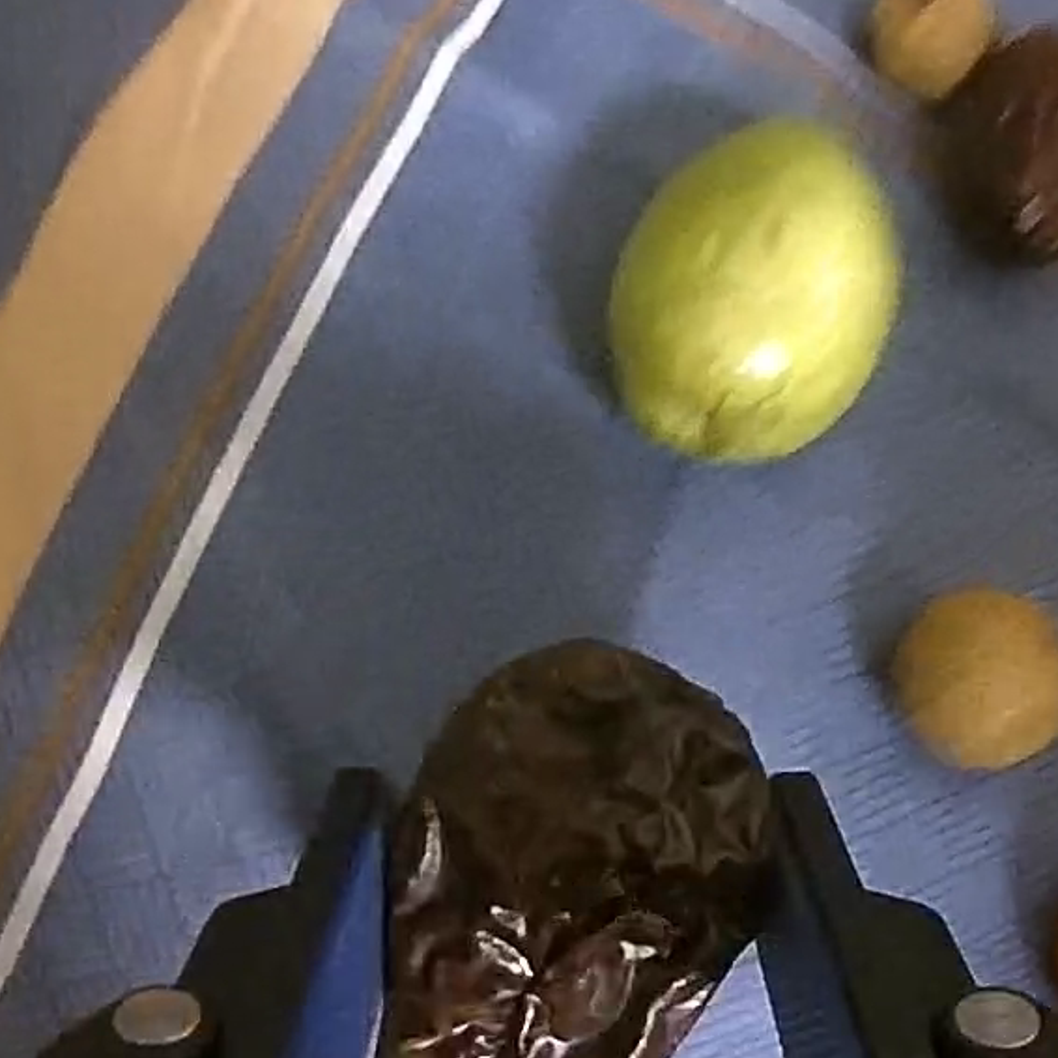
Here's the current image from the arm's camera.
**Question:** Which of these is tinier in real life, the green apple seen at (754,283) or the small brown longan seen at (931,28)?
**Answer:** small brown longan

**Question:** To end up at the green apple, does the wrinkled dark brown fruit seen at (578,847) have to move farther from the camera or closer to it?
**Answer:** farther

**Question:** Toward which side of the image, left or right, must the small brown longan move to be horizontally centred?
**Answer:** left

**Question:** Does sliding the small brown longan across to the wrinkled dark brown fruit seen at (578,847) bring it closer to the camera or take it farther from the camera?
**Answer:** closer

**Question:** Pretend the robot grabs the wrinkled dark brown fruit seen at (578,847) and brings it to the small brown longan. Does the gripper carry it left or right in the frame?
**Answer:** right

